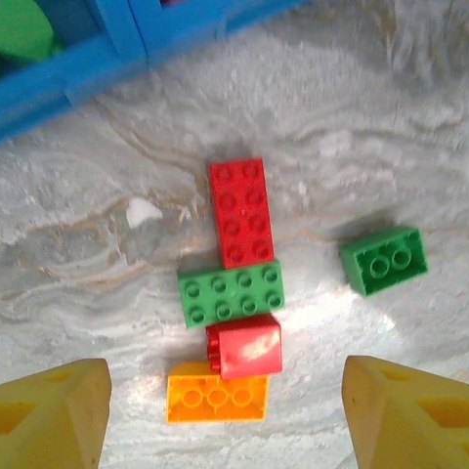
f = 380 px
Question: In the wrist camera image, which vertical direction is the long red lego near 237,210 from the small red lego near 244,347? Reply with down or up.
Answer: up

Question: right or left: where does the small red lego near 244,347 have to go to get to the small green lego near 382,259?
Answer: right

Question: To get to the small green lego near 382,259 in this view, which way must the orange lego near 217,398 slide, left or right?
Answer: right

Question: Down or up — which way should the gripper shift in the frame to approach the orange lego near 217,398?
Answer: down

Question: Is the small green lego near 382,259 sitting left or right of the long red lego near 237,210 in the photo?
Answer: right

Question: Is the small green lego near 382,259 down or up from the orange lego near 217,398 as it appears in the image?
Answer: up

